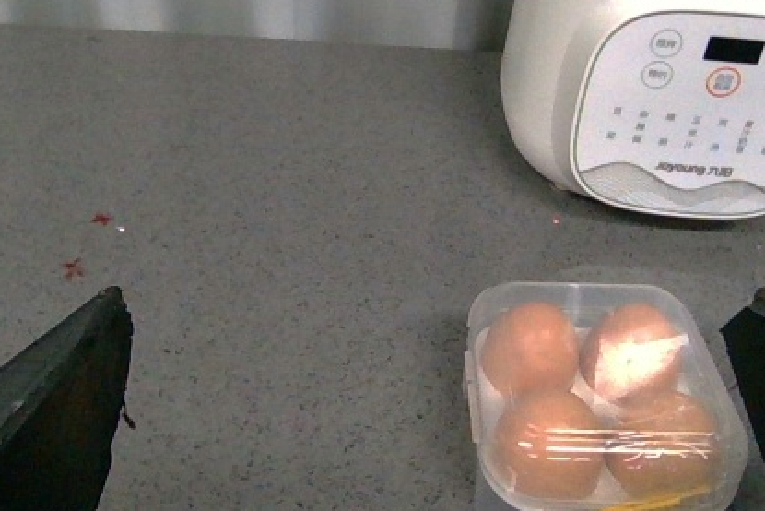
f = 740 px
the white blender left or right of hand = Right.
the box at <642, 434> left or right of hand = Right.
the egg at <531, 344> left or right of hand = Right.
